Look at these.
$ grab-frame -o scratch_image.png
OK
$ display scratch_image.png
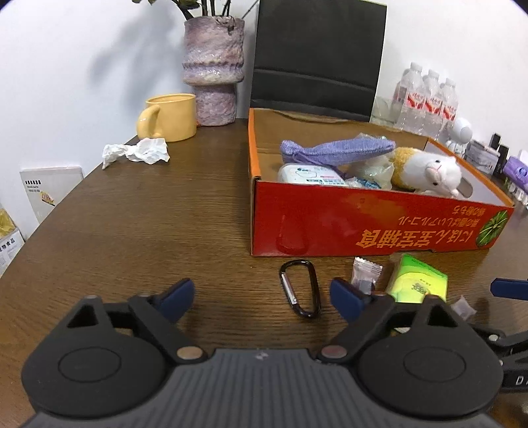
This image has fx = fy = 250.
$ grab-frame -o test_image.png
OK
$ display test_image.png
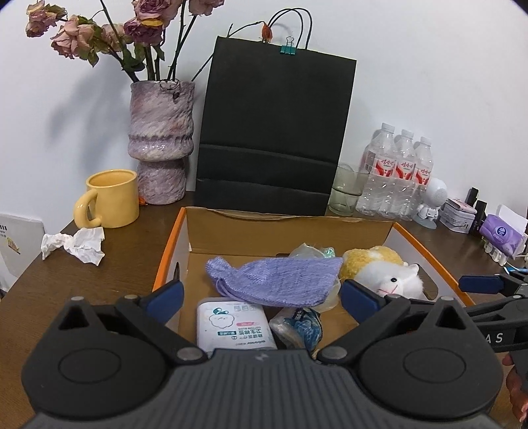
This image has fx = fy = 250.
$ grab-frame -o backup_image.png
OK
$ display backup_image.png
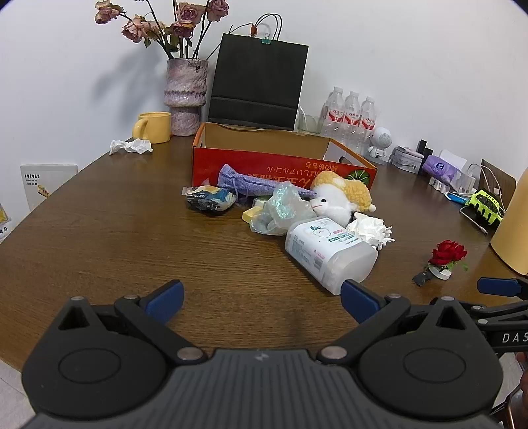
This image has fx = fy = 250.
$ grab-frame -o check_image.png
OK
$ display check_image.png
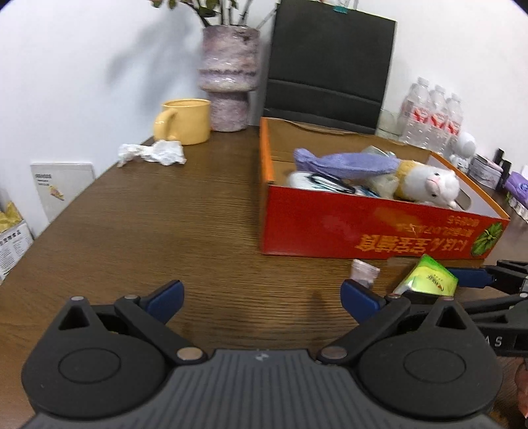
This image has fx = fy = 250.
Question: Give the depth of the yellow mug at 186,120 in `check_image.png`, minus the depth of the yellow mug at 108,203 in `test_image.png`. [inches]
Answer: 2.5

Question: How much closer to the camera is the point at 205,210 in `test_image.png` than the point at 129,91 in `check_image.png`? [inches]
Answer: 9.7

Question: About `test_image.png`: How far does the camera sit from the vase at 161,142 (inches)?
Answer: 15.6

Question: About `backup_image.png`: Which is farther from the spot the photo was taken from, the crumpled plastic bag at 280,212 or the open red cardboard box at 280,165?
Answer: open red cardboard box

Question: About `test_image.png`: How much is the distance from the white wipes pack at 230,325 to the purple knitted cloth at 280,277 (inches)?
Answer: 2.8

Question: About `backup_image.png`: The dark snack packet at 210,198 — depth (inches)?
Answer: 12.3

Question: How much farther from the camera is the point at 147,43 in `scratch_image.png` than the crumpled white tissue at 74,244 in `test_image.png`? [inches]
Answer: 6.9

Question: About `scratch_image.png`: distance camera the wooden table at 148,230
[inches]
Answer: 8.6

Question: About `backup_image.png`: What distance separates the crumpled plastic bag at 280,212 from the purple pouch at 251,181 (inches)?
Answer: 3.2

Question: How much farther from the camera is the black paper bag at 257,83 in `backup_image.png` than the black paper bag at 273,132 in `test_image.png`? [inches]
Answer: 8.5

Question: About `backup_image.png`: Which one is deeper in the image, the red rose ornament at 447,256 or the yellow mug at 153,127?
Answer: yellow mug

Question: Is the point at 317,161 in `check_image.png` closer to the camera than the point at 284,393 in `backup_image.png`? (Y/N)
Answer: N.

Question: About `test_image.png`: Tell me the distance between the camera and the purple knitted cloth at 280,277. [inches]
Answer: 9.4

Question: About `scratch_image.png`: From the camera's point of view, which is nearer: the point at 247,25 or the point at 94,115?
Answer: point at 247,25

